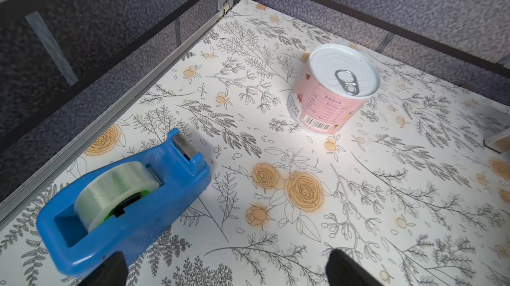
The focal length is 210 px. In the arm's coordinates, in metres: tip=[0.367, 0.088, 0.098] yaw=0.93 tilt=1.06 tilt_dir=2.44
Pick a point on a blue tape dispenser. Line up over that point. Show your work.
Blue tape dispenser: pixel (115, 209)
Spot straight below the gripper: (212, 271)
Offset right in the picture ≈ -0.069 m
Offset up in the picture ≈ 0.030 m
Picture right, in the arm's axes = (cos(yaw), sin(yaw)) = (cos(0.93), sin(0.93)) = (0.598, 0.802)
Picture up, in the arm's axes = (-sin(yaw), cos(yaw)) = (-0.802, 0.598)
Move = offset right · picture right + offset up · picture up = -0.069 · (0.598, 0.802) + 0.030 · (-0.802, 0.598) = (-0.065, -0.037) m
Target = tip + move = (0.367, 0.088) + (-0.065, -0.037) = (0.302, 0.051) m
Distance to move = √((-0.065)² + (-0.037)²) = 0.075 m
Lined up to begin with (within 0.02 m)? 0.075 ≥ 0.02, so no
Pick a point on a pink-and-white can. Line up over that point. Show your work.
Pink-and-white can: pixel (339, 81)
Spot straight below the gripper: (212, 271)
Offset right in the picture ≈ 0.116 m
Offset up in the picture ≈ 0.151 m
Picture right, in the arm's axes = (cos(yaw), sin(yaw)) = (cos(0.93), sin(0.93)) = (0.598, 0.802)
Picture up, in the arm's axes = (-sin(yaw), cos(yaw)) = (-0.802, 0.598)
Move = offset right · picture right + offset up · picture up = 0.116 · (0.598, 0.802) + 0.151 · (-0.802, 0.598) = (-0.052, 0.183) m
Target = tip + move = (0.367, 0.088) + (-0.052, 0.183) = (0.315, 0.271) m
Distance to move = √((-0.052)² + 0.183²) = 0.190 m
Lined up to begin with (within 0.02 m)? 0.190 ≥ 0.02, so no
